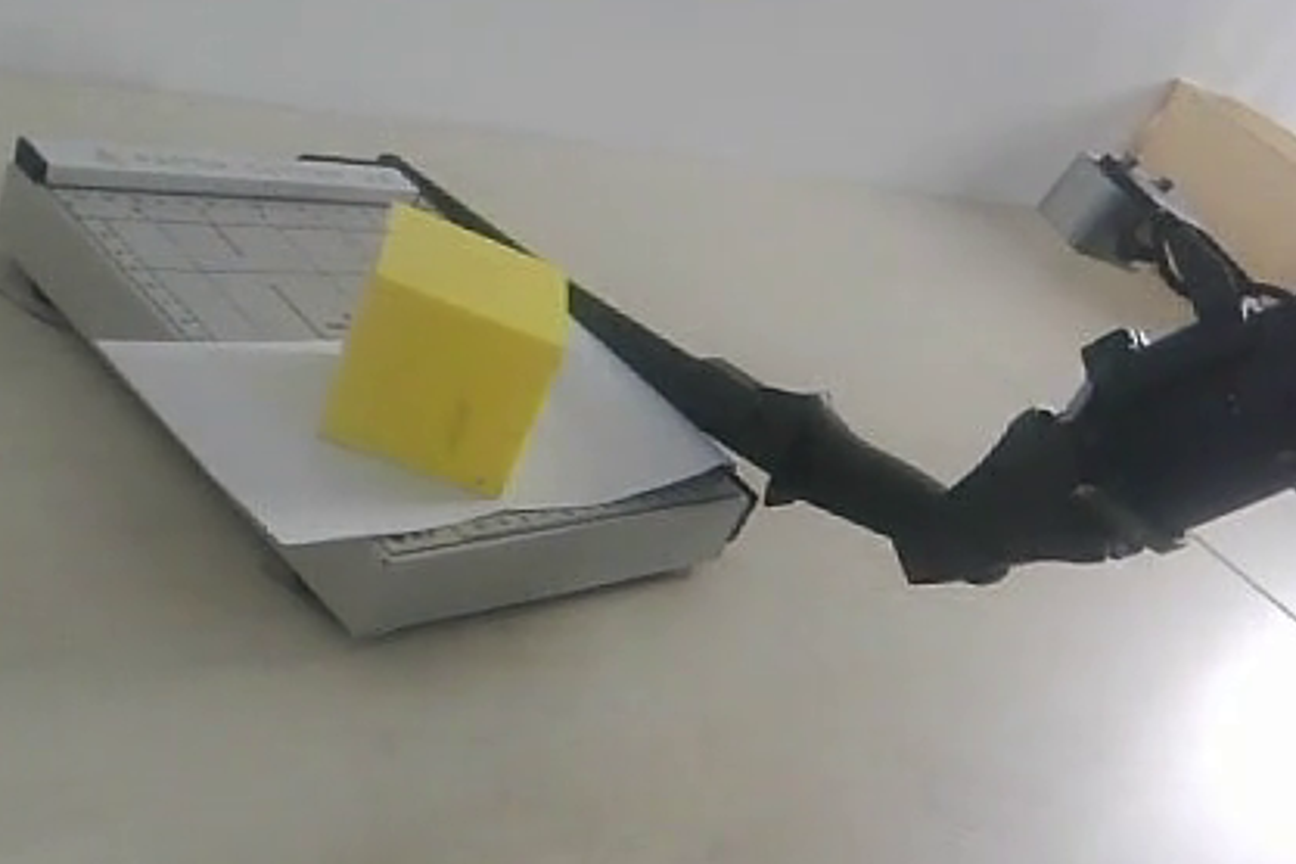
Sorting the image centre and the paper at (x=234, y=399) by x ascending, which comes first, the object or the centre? The object
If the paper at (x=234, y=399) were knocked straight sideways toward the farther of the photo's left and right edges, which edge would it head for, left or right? Right
